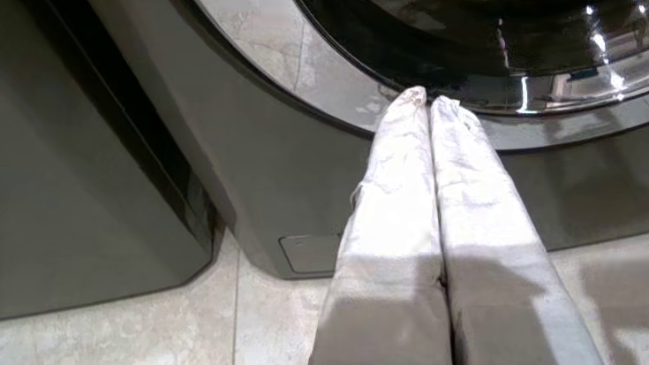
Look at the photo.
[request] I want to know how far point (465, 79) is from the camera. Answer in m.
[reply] 0.440
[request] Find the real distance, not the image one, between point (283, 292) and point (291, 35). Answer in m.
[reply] 0.488
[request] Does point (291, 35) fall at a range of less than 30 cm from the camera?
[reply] No
